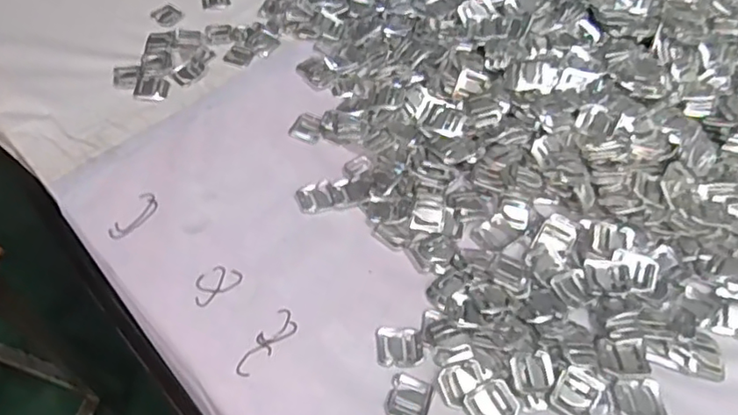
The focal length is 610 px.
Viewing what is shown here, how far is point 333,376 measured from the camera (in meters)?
0.475

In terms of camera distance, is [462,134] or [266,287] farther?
[462,134]

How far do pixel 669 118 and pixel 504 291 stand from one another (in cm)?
23.8

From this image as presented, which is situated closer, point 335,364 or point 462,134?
point 335,364

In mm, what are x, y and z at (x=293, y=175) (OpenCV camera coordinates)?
(-73, -30, 575)

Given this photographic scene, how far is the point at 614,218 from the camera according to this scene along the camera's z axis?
0.565 m

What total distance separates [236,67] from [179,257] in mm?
245

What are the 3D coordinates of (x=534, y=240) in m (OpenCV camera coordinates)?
(0.138, 0.028, 0.547)

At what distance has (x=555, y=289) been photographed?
0.526m

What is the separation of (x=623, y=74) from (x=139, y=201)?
1.529ft

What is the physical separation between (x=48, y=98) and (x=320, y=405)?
1.401 feet

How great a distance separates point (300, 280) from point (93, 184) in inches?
8.70

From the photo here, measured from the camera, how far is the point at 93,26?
0.679 meters

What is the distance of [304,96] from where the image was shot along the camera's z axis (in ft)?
2.094

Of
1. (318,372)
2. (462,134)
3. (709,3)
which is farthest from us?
(709,3)

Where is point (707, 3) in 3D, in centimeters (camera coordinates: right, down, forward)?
(34.9, -21.5, 69.0)

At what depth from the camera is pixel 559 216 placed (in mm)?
563

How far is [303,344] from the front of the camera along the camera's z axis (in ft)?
1.595

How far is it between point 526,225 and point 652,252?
0.102 m

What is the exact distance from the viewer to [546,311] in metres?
0.513

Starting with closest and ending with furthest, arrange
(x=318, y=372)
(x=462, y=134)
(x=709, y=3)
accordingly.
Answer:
(x=318, y=372) → (x=462, y=134) → (x=709, y=3)

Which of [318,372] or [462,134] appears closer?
[318,372]

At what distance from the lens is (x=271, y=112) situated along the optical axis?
62.0 cm
